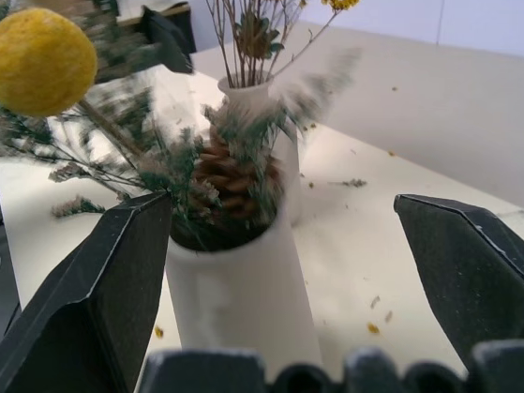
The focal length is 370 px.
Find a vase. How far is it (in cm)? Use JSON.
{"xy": [239, 298], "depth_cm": 15.3}
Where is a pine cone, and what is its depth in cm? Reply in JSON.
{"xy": [232, 177], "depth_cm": 15.7}
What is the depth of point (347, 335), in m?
0.248
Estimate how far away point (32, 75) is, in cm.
11.1
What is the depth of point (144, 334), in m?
0.077
